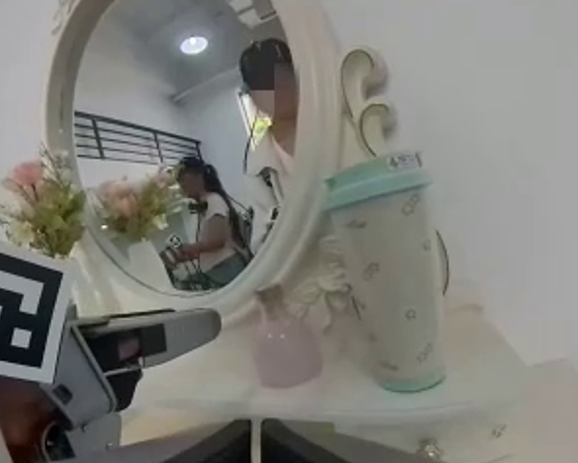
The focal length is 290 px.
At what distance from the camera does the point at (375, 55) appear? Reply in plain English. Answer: I'd say 301 millimeters.
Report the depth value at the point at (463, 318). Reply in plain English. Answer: Approximately 305 millimeters.
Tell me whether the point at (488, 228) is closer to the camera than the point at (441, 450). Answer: no
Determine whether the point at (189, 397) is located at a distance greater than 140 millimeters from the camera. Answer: yes
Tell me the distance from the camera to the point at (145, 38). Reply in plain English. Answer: Its depth is about 422 millimeters.
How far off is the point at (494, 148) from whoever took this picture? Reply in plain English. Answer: That's 297 millimeters.
